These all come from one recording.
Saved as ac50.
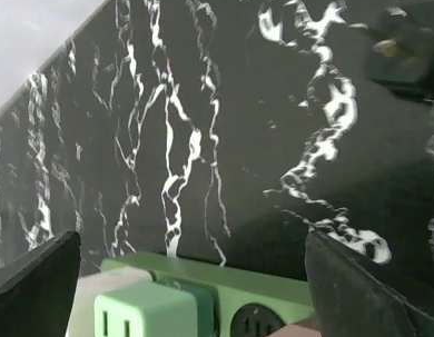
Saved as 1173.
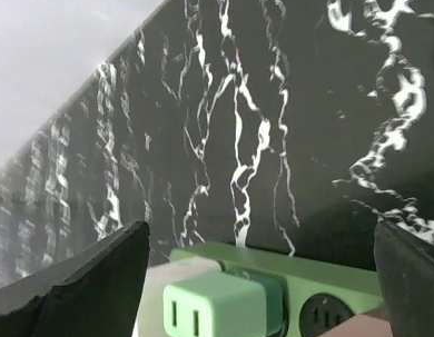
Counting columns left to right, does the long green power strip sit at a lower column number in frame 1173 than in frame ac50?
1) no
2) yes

1

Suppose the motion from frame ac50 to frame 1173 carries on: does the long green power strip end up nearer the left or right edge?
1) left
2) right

2

